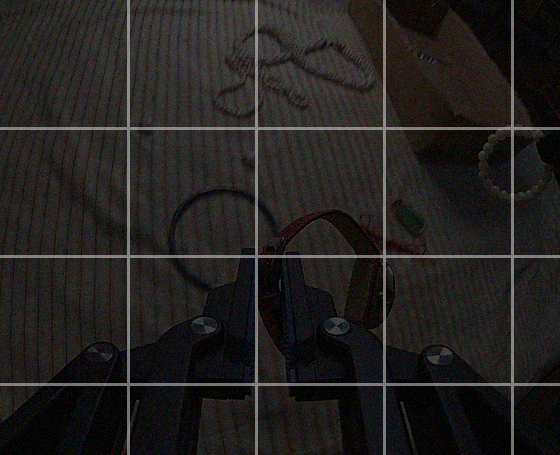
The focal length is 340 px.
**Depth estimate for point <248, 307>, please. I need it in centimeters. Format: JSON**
{"value_cm": 9.5}

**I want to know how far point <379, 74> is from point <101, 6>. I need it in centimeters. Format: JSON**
{"value_cm": 31.0}

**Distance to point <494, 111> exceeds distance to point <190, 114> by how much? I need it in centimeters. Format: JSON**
{"value_cm": 10.9}

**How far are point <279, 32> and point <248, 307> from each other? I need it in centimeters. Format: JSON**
{"value_cm": 30.5}

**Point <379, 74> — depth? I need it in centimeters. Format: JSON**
{"value_cm": 32.9}

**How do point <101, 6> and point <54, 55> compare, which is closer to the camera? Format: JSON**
{"value": "point <54, 55>"}

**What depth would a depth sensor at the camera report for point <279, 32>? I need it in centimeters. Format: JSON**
{"value_cm": 30.3}

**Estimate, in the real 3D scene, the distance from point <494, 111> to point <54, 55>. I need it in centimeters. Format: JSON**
{"value_cm": 49.3}

